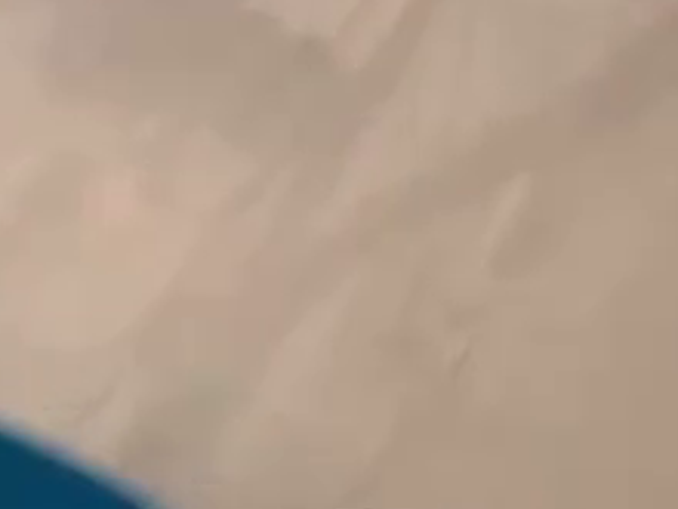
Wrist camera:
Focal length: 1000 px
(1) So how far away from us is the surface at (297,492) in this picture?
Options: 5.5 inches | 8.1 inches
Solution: 8.1 inches
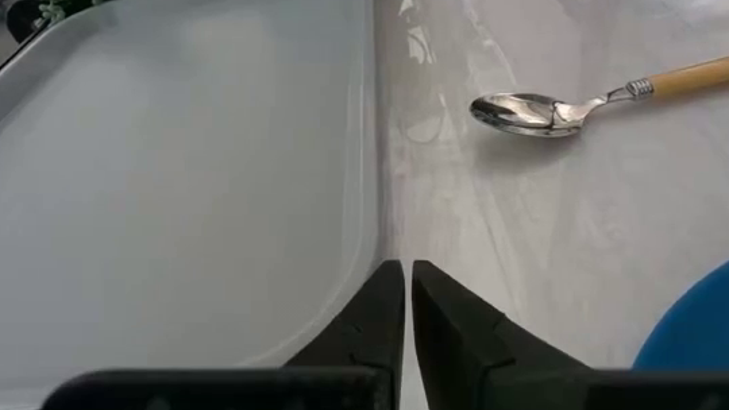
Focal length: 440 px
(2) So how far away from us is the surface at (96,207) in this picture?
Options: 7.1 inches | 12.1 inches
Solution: 12.1 inches
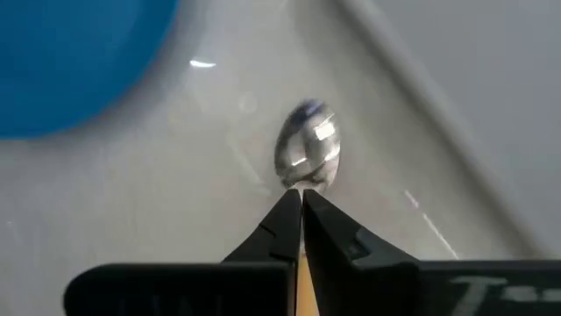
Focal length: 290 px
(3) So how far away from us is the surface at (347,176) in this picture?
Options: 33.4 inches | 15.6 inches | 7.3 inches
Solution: 7.3 inches
